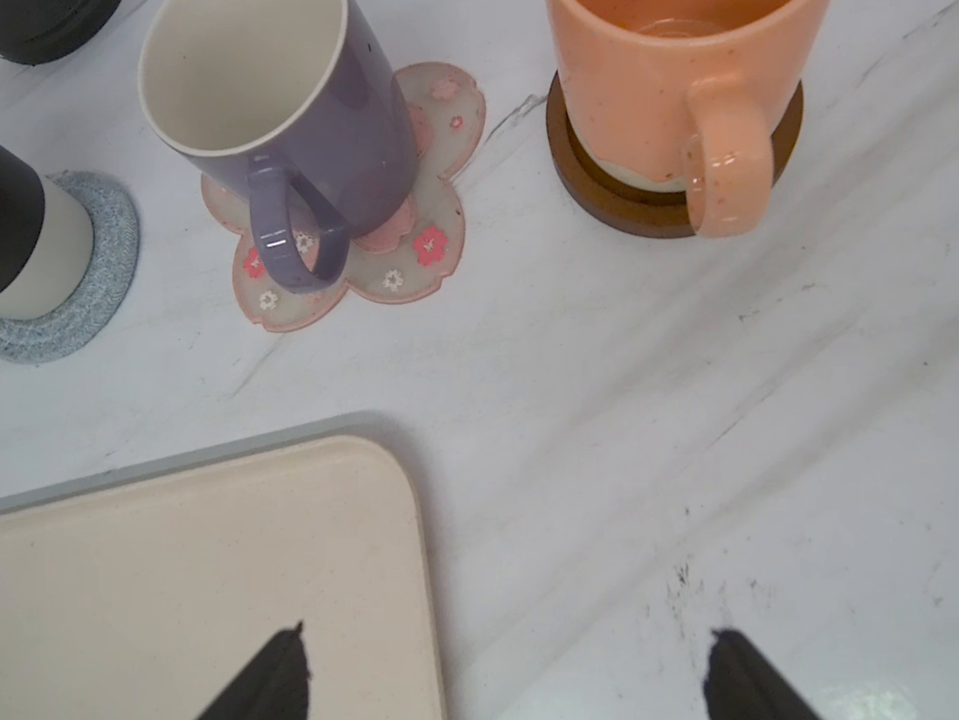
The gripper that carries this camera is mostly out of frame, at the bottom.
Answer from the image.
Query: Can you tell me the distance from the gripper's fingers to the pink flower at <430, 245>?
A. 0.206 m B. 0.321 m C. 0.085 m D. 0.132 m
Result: A.
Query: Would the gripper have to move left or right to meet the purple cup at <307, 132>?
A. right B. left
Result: B.
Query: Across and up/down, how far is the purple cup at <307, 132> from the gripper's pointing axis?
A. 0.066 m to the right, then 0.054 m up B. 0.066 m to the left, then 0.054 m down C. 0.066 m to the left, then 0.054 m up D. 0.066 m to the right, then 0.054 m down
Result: C.
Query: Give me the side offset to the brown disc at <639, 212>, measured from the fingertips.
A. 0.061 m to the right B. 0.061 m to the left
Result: A.
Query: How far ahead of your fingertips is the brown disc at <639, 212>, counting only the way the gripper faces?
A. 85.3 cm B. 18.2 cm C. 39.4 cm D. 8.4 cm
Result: B.
